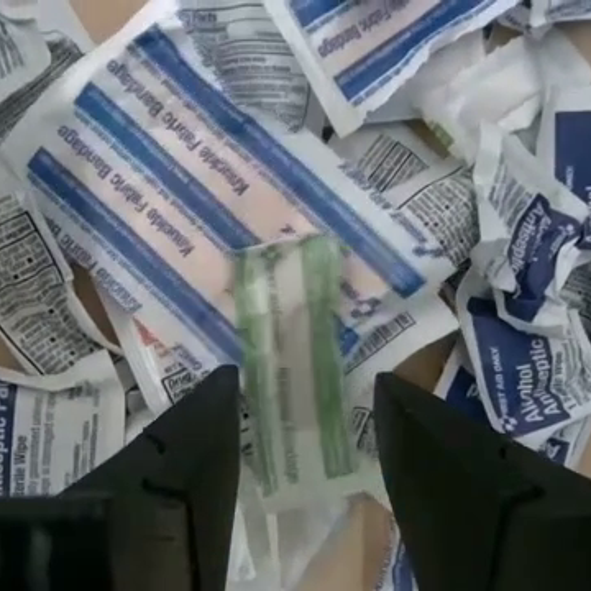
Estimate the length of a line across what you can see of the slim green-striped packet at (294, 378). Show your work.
Physical span ≈ 5.8 cm
Opposite edges: (283, 241), (303, 491)
Span in pixels = sqrt((303 - 283)^2 + (491 - 241)^2) = 251 px
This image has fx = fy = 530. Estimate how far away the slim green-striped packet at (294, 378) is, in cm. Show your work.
Distance = focal length * physical span / span in pixels = 530 * 5.8 / 251 = 12.2 cm
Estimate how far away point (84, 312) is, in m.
0.121
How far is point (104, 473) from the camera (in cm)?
6.4
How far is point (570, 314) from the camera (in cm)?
14.0
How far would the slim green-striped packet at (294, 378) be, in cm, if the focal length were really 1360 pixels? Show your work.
Distance = focal length * physical span / span in pixels = 1360 * 5.8 / 251 = 31.4 cm
